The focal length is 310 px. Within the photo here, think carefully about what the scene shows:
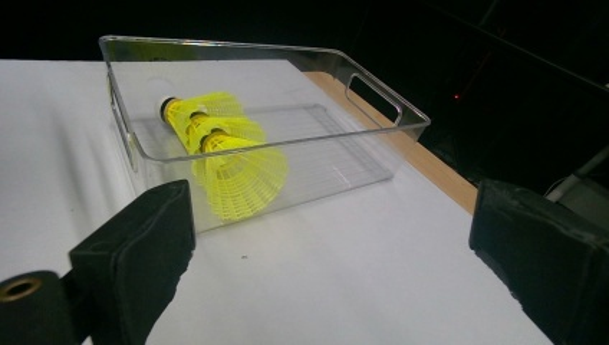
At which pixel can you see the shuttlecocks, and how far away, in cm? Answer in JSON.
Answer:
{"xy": [223, 153], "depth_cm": 18.0}

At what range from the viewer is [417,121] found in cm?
31.2

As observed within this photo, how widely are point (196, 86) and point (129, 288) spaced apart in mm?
290

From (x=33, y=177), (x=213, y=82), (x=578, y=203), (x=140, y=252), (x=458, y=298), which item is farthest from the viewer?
(x=578, y=203)

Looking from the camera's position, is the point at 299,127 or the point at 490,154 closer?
the point at 299,127

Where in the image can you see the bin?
[374, 97]

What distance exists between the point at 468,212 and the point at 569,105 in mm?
1202

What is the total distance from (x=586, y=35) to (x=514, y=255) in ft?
5.15

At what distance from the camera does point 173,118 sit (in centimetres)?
27.3

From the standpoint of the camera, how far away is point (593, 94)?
0.79 m

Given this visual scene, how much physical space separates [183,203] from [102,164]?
212 mm

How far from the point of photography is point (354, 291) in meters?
0.23

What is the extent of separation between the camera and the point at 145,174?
17.4 cm

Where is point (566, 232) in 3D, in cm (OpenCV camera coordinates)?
(5.4, 1.2, 6.4)

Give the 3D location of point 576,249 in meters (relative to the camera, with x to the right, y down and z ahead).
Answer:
(0.054, 0.015, 0.061)

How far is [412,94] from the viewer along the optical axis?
1.42 metres

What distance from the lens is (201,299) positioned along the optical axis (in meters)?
0.19

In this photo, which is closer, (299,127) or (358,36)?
(299,127)

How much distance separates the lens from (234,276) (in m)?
0.21
